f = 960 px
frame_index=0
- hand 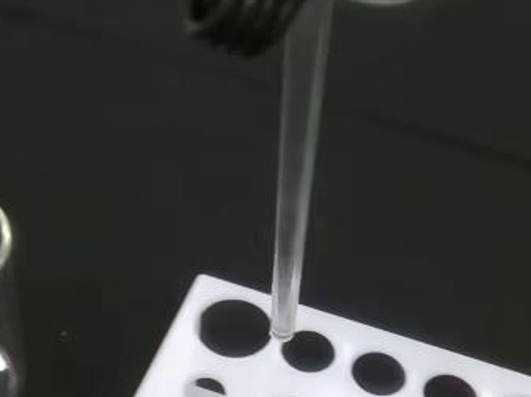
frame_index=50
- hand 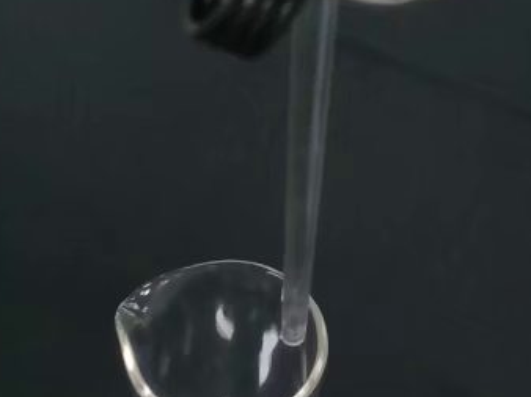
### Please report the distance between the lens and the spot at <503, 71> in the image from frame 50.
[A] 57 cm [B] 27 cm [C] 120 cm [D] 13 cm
[A]

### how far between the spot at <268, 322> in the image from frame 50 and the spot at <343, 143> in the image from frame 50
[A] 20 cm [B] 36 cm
[A]

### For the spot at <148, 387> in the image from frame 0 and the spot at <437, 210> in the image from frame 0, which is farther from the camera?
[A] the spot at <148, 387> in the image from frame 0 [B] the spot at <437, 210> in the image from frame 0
[B]

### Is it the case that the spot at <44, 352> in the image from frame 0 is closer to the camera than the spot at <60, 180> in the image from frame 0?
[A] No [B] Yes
[B]

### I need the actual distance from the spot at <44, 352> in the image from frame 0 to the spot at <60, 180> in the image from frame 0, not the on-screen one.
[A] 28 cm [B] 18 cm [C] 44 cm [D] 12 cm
[D]

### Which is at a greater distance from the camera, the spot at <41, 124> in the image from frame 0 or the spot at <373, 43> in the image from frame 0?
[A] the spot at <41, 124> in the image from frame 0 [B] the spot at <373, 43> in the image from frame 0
[B]

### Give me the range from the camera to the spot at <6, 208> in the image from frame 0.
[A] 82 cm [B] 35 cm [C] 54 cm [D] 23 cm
[C]

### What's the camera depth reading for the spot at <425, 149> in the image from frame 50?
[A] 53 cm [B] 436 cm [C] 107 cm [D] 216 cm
[A]

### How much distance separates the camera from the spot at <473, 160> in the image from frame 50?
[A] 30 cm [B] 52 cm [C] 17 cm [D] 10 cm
[B]

